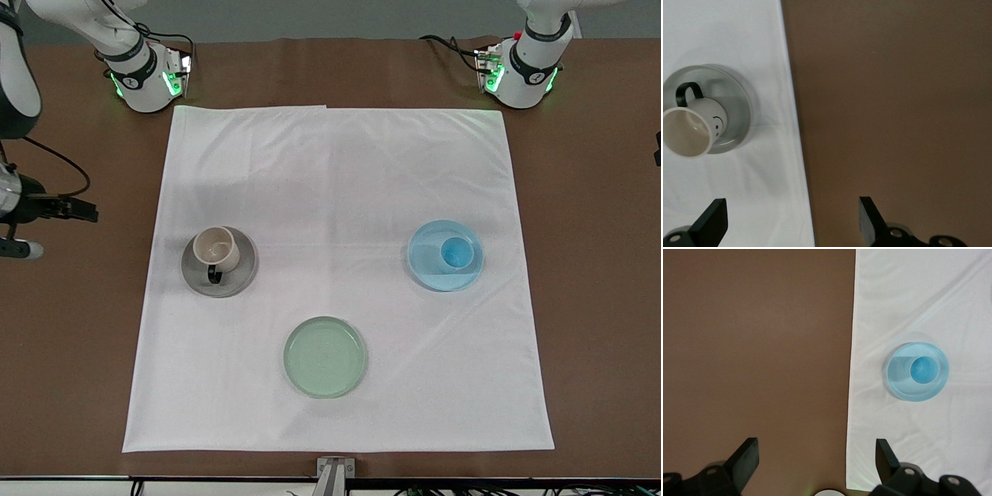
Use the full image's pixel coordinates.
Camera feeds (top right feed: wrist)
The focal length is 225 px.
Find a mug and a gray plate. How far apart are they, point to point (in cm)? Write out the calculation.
Mug: at (690, 129), depth: about 46.7 cm
Gray plate: at (739, 100), depth: about 44.2 cm
Difference across the image: about 12.5 cm
Depth difference = 46.7 - 44.2 = 2.5 cm
Total distance = sqrt(difference across the image^2 + depth difference^2) = sqrt(12.5^2 + 2.5^2) = 12.7 cm
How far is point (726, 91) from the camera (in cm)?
43.9
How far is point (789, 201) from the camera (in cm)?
52.9
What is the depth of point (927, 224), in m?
0.534
